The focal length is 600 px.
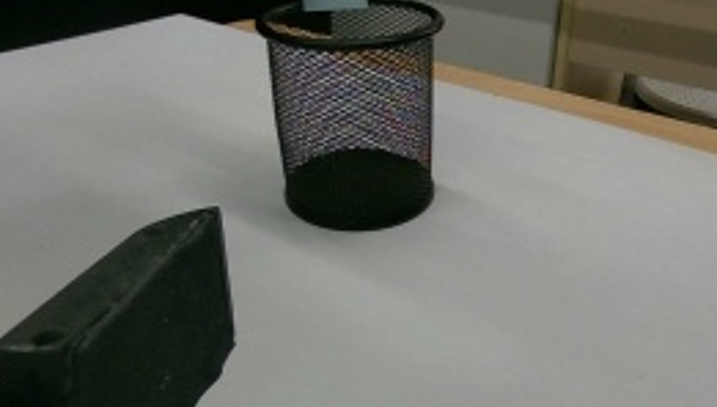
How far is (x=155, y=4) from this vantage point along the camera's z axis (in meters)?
1.241

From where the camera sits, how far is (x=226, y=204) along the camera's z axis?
0.335m

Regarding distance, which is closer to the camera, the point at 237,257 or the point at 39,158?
the point at 237,257

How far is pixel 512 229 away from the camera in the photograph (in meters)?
0.302

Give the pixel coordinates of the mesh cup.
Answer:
[350,114]

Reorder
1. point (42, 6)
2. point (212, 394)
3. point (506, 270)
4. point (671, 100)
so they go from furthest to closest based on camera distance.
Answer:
1. point (671, 100)
2. point (42, 6)
3. point (506, 270)
4. point (212, 394)

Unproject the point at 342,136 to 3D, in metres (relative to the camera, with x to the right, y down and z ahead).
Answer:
(-0.007, -0.032, 0.285)

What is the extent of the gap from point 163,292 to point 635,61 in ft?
4.991

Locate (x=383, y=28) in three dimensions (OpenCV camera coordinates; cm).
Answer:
(1.4, -9.5, 32.5)

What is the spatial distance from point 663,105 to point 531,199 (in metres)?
1.750

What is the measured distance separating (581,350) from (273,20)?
0.694ft

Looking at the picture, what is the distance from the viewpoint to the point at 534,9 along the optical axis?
4.761 feet

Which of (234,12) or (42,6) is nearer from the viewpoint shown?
(42,6)

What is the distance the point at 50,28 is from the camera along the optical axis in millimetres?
1098

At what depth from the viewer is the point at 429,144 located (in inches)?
12.40

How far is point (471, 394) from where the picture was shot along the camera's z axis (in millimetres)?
212

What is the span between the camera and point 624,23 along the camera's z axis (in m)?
1.353

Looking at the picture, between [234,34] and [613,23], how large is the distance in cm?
108.7
